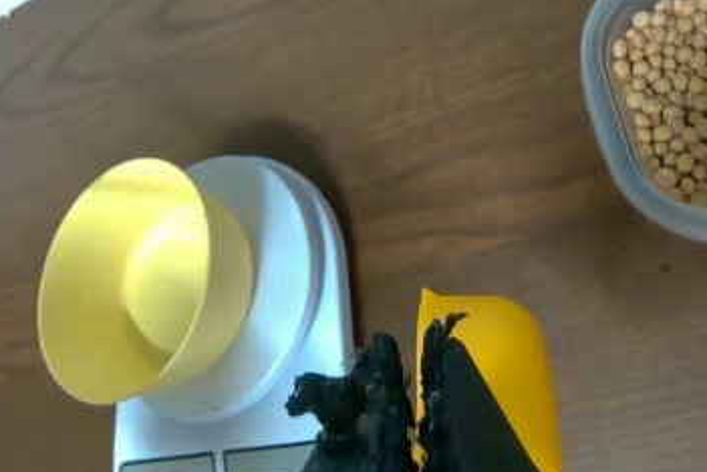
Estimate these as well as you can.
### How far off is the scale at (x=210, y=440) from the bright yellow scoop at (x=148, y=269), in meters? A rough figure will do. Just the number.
0.10

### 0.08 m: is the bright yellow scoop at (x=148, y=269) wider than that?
yes

